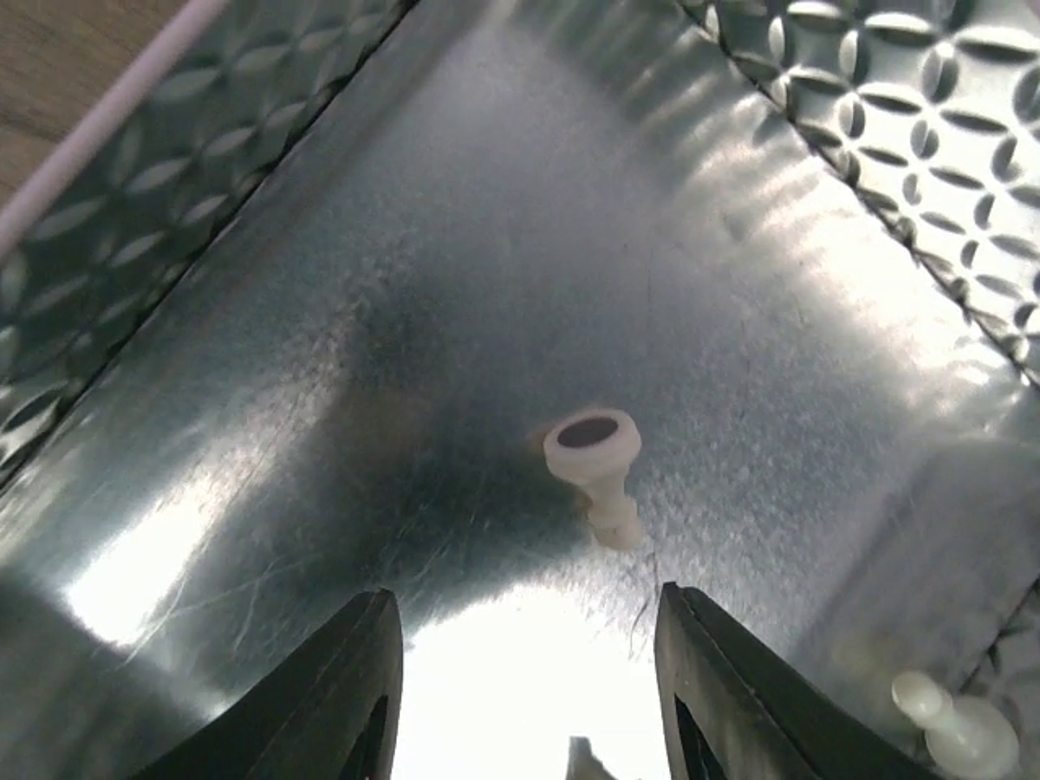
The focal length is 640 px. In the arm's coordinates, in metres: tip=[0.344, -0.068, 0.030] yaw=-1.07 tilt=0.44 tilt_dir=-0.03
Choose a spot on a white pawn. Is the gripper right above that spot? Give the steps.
White pawn: at (972, 743)
Spot straight below the gripper: (504, 581)
Error right in the picture ≈ 0.089 m
Error up in the picture ≈ -0.035 m
Picture right, in the arm's axes = (cos(yaw), sin(yaw)) = (cos(-1.07), sin(-1.07)) = (0.480, -0.877)
Picture up, in the arm's axes = (-sin(yaw), cos(yaw)) = (0.877, 0.480)
Move = error right × picture right + error up × picture up = 0.089 × (0.480, -0.877) + (-0.035) × (0.877, 0.480) = (0.012, -0.095) m
Goal = tip + move = (0.344, -0.068) + (0.012, -0.095) = (0.356, -0.163) m
Distance to move = √(0.012² + (-0.095)²) = 0.096 m
Lined up (within 0.02 m)? 0.096 ≥ 0.02, so no
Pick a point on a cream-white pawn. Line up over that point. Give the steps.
Cream-white pawn: at (593, 447)
Spot straight below the gripper: (504, 581)
Error right in the picture ≈ 0.017 m
Error up in the picture ≈ 0.024 m
Picture right, in the arm's axes = (cos(yaw), sin(yaw)) = (cos(-1.07), sin(-1.07)) = (0.480, -0.877)
Picture up, in the arm's axes = (-sin(yaw), cos(yaw)) = (0.877, 0.480)
Move = error right × picture right + error up × picture up = 0.017 × (0.480, -0.877) + 0.024 × (0.877, 0.480) = (0.029, -0.003) m
Goal = tip + move = (0.344, -0.068) + (0.029, -0.003) = (0.373, -0.071) m
Distance to move = √(0.029² + (-0.003)²) = 0.029 m
Lined up already (within 0.02 m)? 0.029 ≥ 0.02, so no
